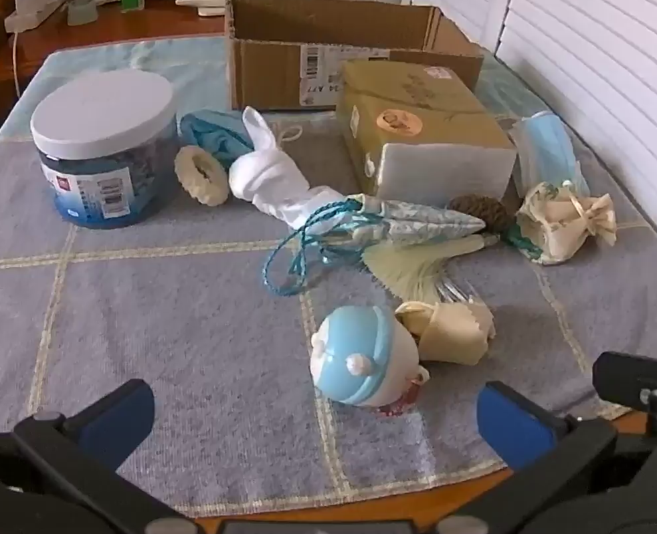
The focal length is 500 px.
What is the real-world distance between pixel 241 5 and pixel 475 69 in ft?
0.790

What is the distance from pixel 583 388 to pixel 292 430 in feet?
0.526

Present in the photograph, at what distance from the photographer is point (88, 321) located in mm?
248

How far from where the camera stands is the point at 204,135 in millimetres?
338

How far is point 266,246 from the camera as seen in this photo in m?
0.301

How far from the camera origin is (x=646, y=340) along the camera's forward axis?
268 mm

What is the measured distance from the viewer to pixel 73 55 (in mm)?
491

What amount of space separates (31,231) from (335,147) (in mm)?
236

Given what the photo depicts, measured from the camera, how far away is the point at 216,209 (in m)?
0.321

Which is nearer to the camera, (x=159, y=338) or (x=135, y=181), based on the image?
(x=159, y=338)

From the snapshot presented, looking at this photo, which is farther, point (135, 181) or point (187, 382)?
point (135, 181)

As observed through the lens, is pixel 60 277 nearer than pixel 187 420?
No

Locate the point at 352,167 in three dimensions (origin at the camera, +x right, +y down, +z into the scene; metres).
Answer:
(0.018, -0.074, 0.365)

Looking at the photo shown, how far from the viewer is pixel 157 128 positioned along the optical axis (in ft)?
0.908

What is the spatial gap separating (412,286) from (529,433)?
0.583 ft

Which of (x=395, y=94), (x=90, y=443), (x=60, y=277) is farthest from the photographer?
(x=395, y=94)

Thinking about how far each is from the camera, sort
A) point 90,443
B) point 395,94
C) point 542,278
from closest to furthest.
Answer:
point 90,443, point 542,278, point 395,94

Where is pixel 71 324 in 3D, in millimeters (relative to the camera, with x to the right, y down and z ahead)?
(-141, 31, 245)

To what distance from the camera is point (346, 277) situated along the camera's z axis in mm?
288

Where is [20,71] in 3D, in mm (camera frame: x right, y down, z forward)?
(-468, -299, 605)

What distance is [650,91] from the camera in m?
0.362

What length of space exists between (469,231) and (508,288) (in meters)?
0.049

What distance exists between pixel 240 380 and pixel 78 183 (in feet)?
0.514
